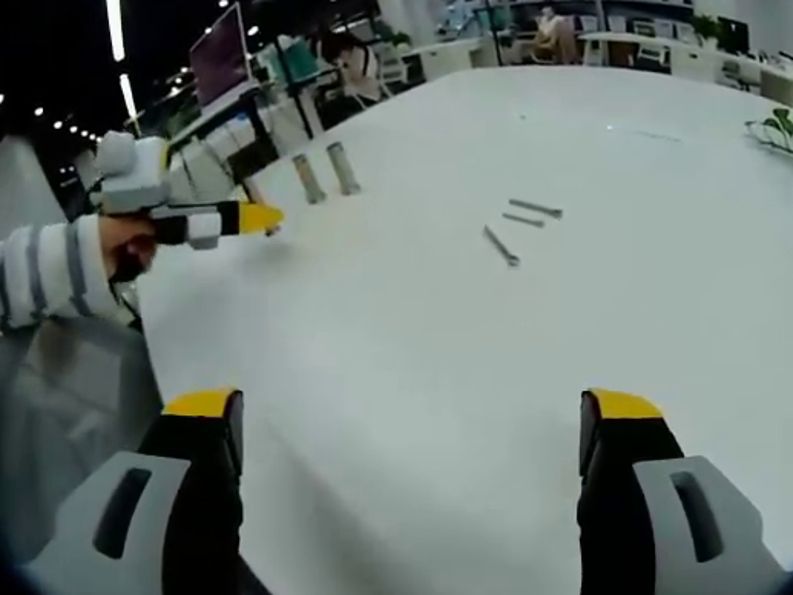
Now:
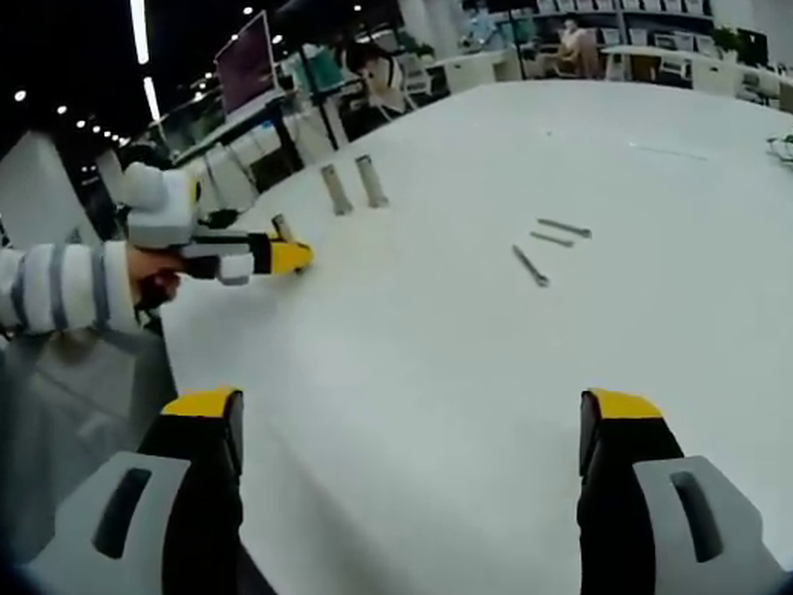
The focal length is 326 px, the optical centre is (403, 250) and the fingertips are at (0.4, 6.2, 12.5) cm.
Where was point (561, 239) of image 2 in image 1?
[532, 220]
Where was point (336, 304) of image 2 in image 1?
[312, 290]
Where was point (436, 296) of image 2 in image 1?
[409, 279]
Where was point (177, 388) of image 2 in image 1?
[158, 383]
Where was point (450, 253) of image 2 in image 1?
[422, 236]
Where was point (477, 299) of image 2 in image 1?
[449, 281]
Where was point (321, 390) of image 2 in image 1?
[302, 375]
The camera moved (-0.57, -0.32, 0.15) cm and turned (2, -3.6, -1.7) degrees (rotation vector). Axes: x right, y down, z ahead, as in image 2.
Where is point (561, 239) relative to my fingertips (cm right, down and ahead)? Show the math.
Same point in image 1: (532, 220)
Lens distortion: small
With the camera's turn undone = (532, 220) rotated by (-2, 3.6, 1.7) degrees = (557, 235)
Disparity in x = 557 - 561 = -4 px, too small to triangulate
Estimated depth ~ 25.1 cm
Right of the camera ~ 13.3 cm
Down from the camera ~ -0.9 cm
Offset = (right, down, depth) - fingertips = (13.3, -0.9, 25.1) - (0.4, 6.2, 12.5) = (12.9, -7.1, 12.6) cm
Between the fingers? no
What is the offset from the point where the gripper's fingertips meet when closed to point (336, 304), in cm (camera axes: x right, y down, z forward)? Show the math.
Same point in image 1: (312, 290)
Lens distortion: small
With the camera's turn undone = (312, 290) rotated by (-2, 3.6, 1.7) degrees = (332, 299)
Disparity in y = 299 - 304 = -5 px, too small to triangulate
Estimated depth ~ 27.0 cm
Right of the camera ~ -5.7 cm
Down from the camera ~ 4.6 cm
Offset = (right, down, depth) - fingertips = (-5.7, 4.6, 27.0) - (0.4, 6.2, 12.5) = (-6.1, -1.6, 14.5) cm
Between the fingers? no
